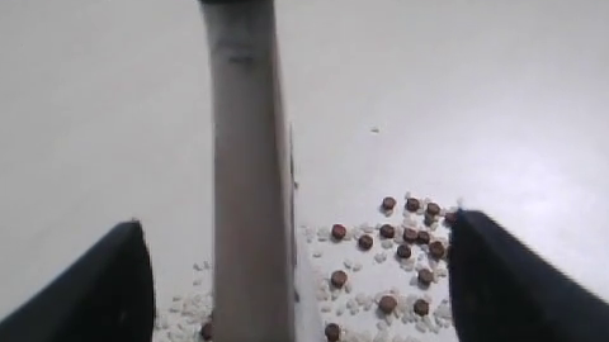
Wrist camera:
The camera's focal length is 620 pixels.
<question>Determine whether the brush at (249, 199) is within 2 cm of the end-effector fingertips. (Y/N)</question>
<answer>N</answer>
